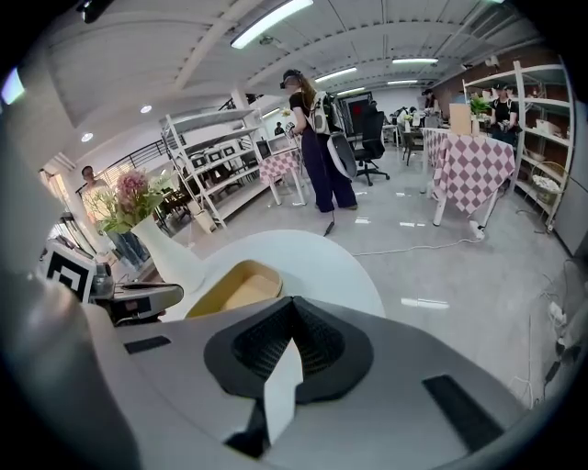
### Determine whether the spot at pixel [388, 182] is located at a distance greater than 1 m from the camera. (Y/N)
Y

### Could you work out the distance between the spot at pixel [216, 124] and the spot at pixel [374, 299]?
3.697 m

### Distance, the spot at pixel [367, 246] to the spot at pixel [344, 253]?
0.949 m

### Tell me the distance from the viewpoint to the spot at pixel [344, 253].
0.251 m

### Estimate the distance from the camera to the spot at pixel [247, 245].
0.387 m

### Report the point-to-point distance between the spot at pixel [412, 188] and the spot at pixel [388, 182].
0.401 m

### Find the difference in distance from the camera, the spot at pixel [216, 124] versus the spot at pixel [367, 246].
1.224 m

